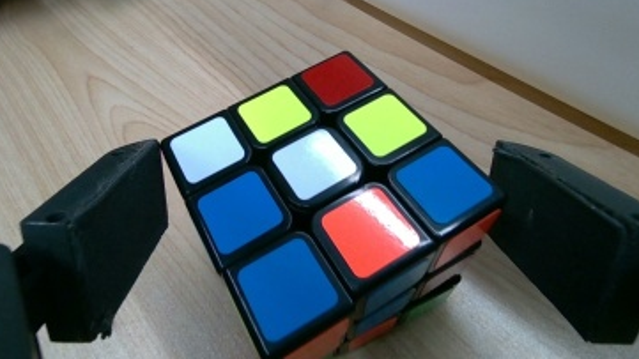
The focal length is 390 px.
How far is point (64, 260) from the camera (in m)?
0.062
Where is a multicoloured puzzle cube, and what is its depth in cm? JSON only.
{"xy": [344, 207], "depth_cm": 6.9}
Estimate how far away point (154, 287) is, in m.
0.130
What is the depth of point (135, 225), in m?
0.079
